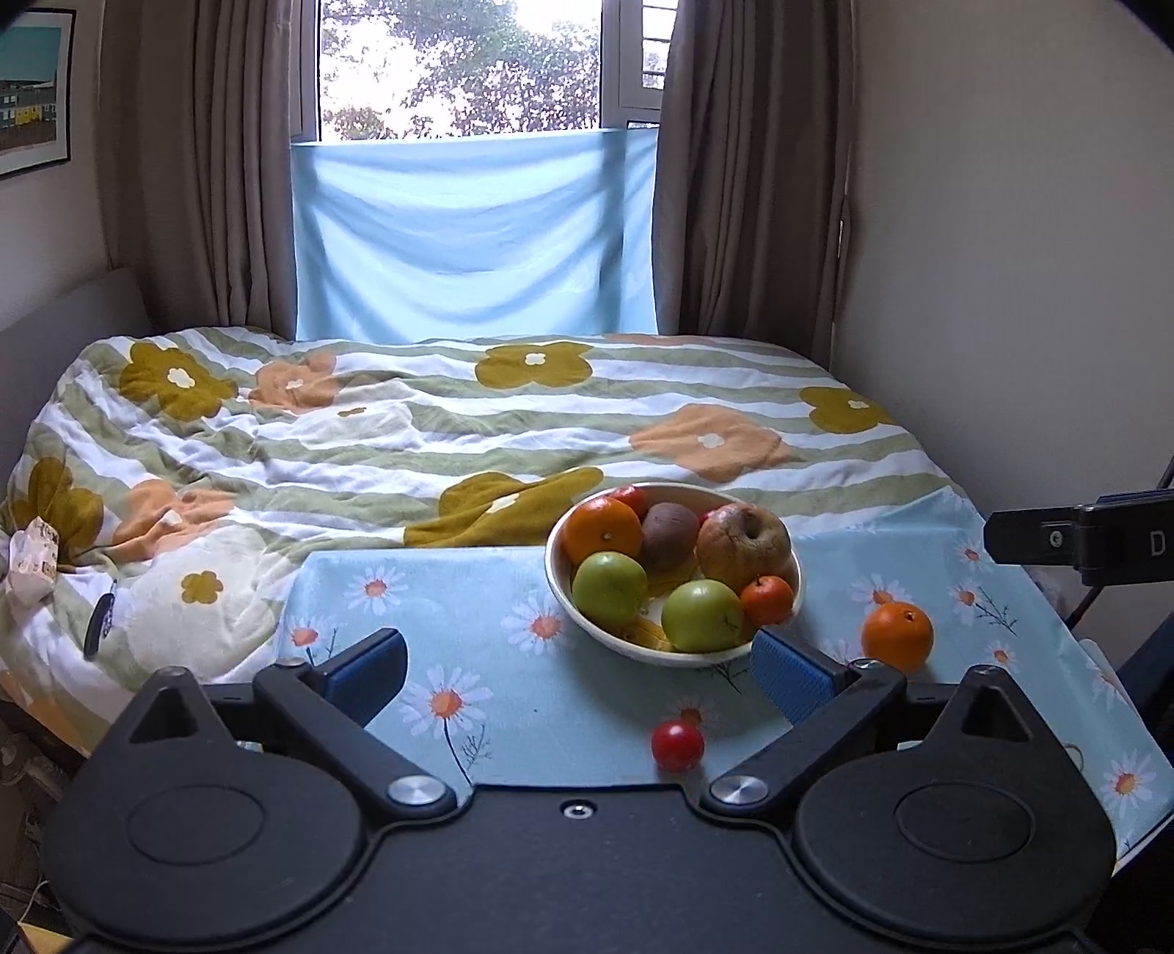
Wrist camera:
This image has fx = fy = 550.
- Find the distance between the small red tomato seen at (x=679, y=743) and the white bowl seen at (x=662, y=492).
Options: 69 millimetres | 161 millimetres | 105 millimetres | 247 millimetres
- 247 millimetres
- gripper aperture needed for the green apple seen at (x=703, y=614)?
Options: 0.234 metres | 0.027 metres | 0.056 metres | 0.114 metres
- 0.056 metres
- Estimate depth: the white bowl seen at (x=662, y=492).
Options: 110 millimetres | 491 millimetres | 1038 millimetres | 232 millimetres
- 491 millimetres
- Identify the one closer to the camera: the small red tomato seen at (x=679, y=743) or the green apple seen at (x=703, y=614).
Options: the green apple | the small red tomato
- the small red tomato
